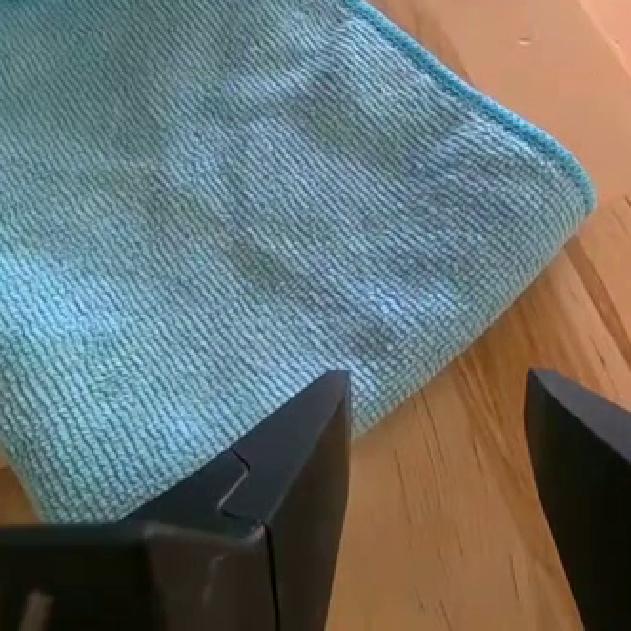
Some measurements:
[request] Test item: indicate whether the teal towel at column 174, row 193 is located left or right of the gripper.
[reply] left
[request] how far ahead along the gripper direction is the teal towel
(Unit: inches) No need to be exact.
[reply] about 3 in
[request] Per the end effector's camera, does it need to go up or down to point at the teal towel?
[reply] up
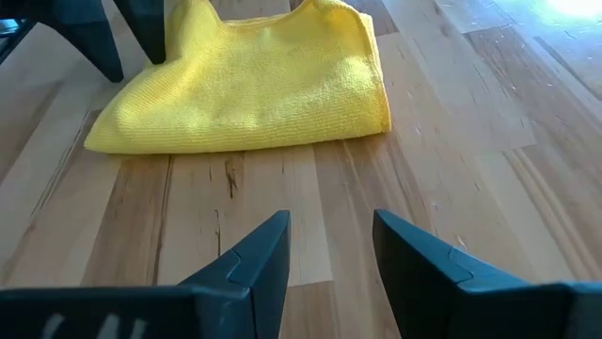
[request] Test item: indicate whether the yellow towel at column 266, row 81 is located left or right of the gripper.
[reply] left
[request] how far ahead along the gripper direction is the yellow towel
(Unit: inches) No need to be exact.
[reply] about 5 in
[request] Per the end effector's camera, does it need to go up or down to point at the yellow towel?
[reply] up
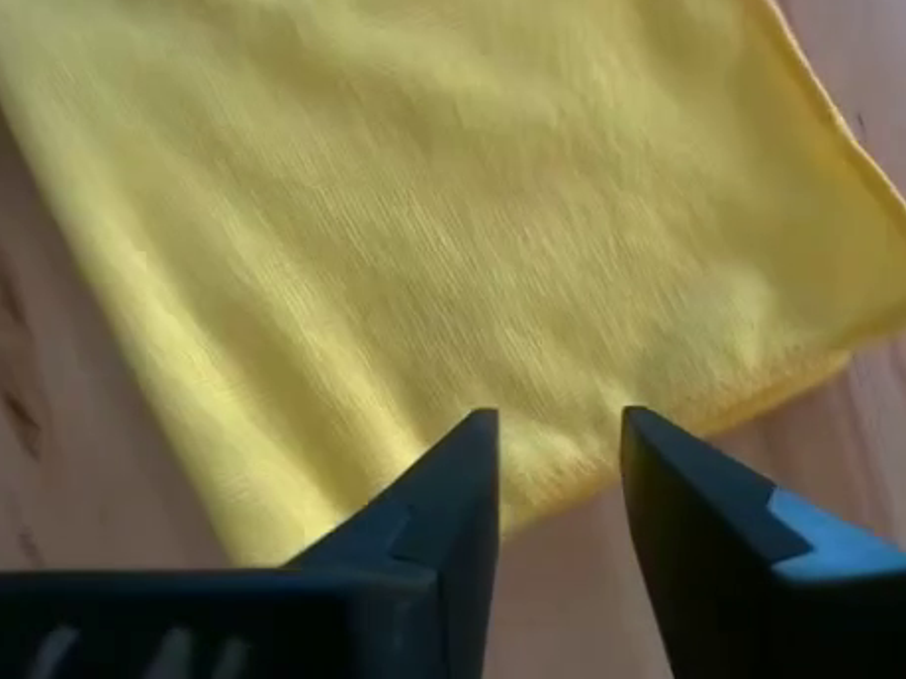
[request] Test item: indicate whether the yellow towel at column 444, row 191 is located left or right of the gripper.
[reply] left
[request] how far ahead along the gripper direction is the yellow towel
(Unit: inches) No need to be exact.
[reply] about 3 in
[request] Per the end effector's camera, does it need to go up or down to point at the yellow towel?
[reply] up
